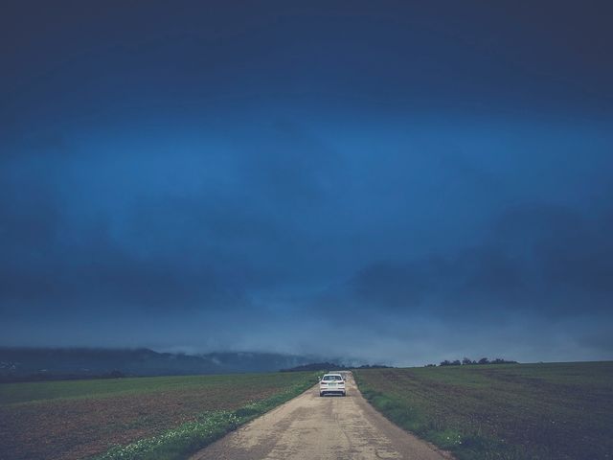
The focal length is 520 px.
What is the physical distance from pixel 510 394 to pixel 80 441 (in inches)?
1328

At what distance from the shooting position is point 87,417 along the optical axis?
3425 cm

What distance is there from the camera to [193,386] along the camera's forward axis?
3046 inches

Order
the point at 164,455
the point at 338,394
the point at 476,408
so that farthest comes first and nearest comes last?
the point at 338,394
the point at 476,408
the point at 164,455

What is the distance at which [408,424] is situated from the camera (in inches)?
844

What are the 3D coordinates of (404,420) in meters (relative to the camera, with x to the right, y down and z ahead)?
(4.32, 8.36, 22.88)

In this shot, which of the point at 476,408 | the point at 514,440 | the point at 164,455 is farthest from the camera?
the point at 476,408

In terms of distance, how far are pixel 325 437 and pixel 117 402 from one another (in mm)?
34623

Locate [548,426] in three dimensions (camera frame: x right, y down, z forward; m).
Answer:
(10.07, 8.20, 21.66)

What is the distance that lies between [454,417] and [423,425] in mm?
5854

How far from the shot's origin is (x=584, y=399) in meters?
36.6

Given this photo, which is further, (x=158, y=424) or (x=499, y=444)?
(x=158, y=424)

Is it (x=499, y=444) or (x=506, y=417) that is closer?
(x=499, y=444)

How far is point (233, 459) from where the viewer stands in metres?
14.4

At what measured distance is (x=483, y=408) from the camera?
3025 cm

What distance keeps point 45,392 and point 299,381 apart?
39085mm

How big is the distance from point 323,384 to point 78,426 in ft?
68.9

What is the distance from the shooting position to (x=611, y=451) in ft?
52.3

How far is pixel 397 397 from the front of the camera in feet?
127

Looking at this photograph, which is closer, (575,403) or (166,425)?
(166,425)

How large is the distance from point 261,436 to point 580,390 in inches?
1452

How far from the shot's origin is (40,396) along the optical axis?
71.9 meters

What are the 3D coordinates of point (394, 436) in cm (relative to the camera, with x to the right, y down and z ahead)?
(312, 735, 1853)
